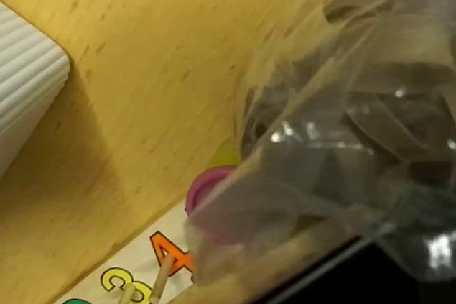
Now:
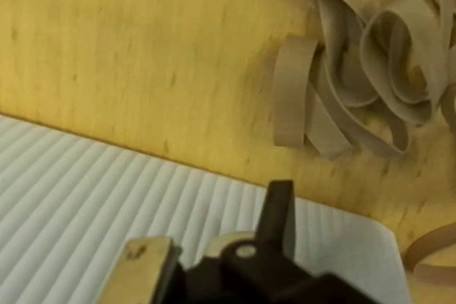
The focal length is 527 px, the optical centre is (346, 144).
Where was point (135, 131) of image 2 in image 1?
out of view
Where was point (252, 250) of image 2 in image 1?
on the gripper
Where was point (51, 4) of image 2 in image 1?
out of view
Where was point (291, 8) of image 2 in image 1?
out of view
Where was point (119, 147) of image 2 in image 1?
out of view
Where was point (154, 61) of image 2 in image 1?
out of view
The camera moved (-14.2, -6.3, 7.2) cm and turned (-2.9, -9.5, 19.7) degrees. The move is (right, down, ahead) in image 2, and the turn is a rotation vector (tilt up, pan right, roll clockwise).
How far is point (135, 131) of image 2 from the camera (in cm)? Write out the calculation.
Match in image 1: out of view, so can't triangulate
Estimated depth ≈ 24.1 cm
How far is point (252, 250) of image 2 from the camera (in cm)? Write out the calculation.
Match in image 1: it moves with the camera, so can't triangulate
Estimated depth ≈ 11.5 cm
